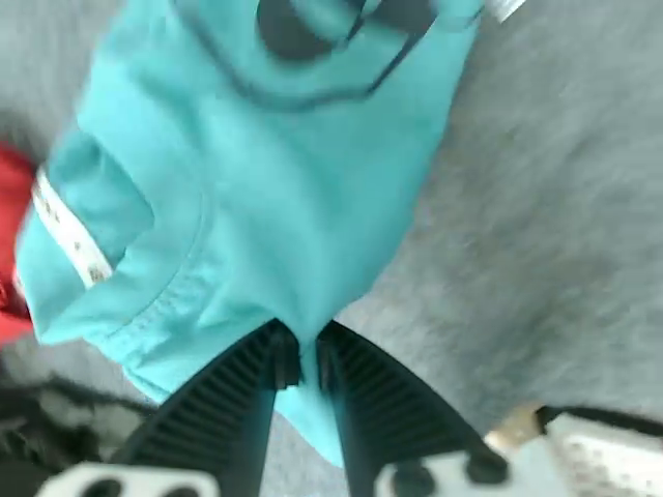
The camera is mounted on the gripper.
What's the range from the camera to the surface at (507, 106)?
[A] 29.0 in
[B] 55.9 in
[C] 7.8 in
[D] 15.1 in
[C] 7.8 in
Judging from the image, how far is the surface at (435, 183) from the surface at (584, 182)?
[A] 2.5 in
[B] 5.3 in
[A] 2.5 in
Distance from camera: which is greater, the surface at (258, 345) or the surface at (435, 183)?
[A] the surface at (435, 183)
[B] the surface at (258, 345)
[A] the surface at (435, 183)
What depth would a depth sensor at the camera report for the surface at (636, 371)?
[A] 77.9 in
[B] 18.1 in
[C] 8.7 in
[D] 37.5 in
[C] 8.7 in
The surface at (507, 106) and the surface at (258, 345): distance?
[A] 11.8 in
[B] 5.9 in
[B] 5.9 in
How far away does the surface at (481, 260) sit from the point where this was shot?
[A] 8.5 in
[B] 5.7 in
[A] 8.5 in
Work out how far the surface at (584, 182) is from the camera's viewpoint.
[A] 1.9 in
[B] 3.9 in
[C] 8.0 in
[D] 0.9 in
[C] 8.0 in
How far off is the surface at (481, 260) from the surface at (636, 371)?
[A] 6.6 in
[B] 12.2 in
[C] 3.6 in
[C] 3.6 in
